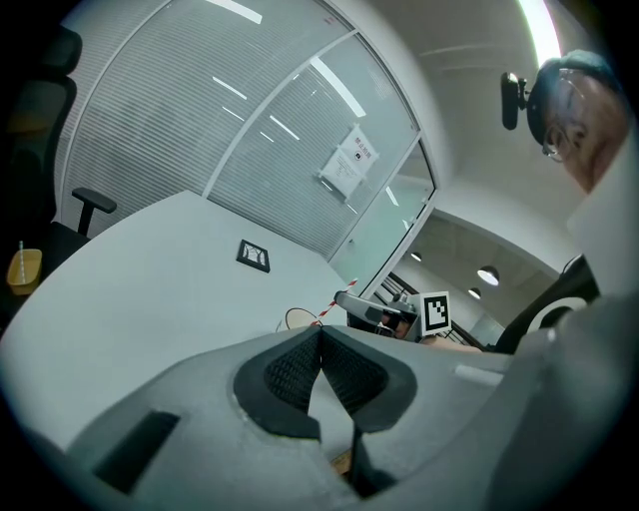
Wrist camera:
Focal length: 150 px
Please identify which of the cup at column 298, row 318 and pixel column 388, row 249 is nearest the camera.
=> cup at column 298, row 318
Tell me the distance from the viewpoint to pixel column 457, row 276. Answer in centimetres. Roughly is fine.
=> 434
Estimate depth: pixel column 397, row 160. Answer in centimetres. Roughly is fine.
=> 119
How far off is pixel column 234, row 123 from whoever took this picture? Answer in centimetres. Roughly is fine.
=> 59
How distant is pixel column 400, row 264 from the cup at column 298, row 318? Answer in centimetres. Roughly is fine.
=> 693
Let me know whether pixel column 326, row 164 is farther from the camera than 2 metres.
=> no
